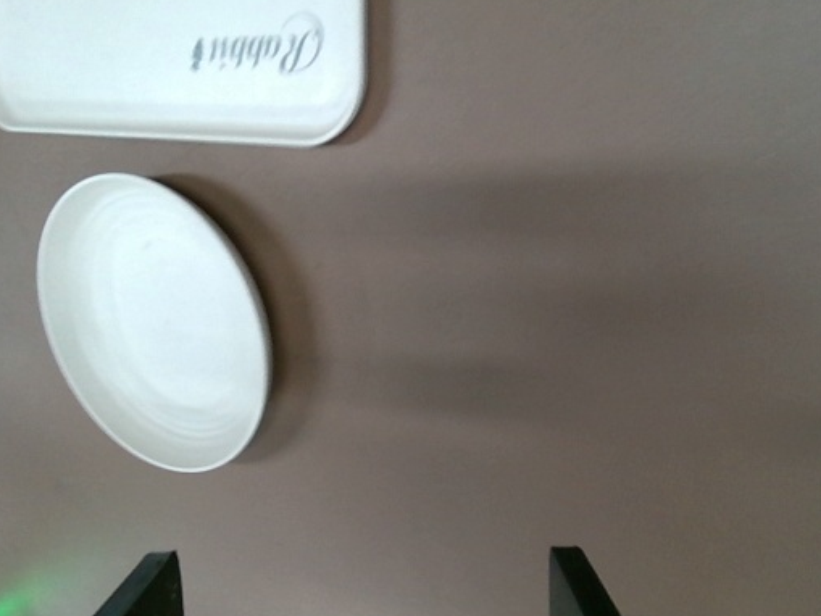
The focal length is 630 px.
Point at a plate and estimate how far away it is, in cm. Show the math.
Pixel: (154, 321)
Endpoints: (84, 180), (225, 461)
Size in pixels = √((225 − 84)² + (461 − 180)²) = 314 px
Actual size ≈ 19.5 cm
Distance = focal length × actual size / size in pixels = 630 × 19.5 / 314 = 39.1 cm
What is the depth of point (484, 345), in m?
0.319
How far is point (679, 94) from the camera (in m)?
0.245
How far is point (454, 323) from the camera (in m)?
0.323
